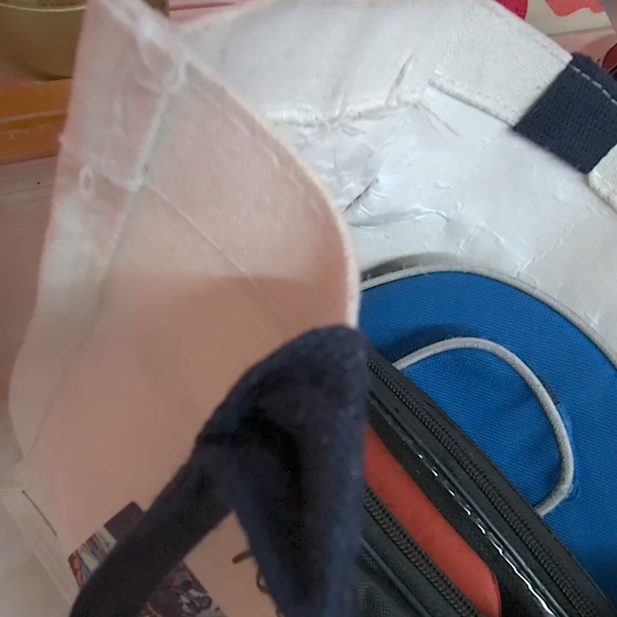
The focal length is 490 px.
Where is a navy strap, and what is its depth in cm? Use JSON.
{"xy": [582, 114], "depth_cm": 16.4}
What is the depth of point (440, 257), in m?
0.207
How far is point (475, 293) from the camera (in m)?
0.203
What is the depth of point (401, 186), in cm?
17.9
